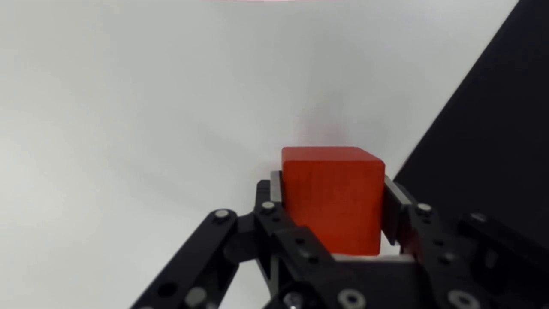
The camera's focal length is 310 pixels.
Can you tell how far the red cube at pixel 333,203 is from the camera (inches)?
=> 6.2 in
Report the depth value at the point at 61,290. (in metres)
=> 0.284 m
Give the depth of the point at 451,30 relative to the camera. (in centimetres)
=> 21.2 cm
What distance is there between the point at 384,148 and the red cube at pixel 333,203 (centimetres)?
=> 9.4 cm
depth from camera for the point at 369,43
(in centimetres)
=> 21.9 cm
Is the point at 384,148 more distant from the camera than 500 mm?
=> no
